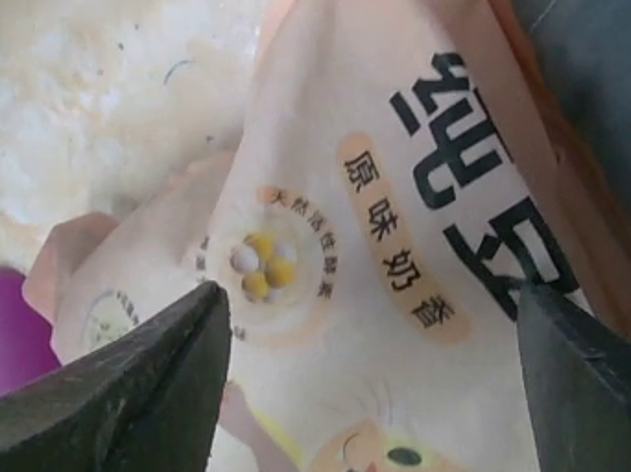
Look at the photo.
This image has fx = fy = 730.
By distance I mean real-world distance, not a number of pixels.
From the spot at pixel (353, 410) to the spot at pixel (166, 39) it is 16 cm.
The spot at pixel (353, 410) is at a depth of 18 cm.
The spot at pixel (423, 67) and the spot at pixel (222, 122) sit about 13 cm from each other.
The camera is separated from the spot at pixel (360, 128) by 16 cm.
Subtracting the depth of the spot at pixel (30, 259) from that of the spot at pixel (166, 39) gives -9 cm.
